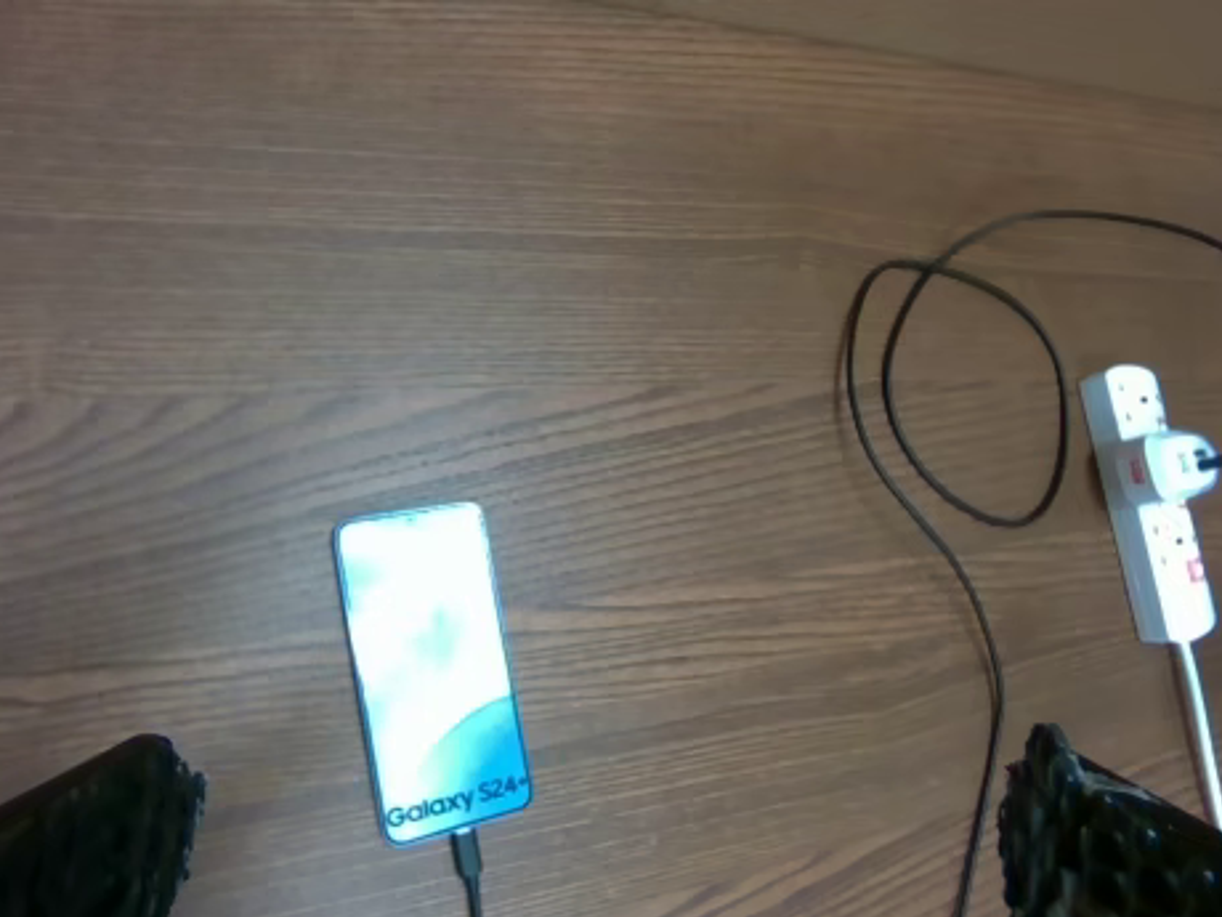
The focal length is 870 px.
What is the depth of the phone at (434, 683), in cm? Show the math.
True size ~ 15.6 cm
Endpoints: (404, 512), (459, 826)
Size in pixels = sqrt((459 - 404)**2 + (826 - 512)**2) = 319 px
Depth = focal length * true size / size in pixels = 870 * 15.6 / 319 = 42.5 cm
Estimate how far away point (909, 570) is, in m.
0.565
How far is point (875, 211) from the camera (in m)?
0.612
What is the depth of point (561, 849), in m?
0.444
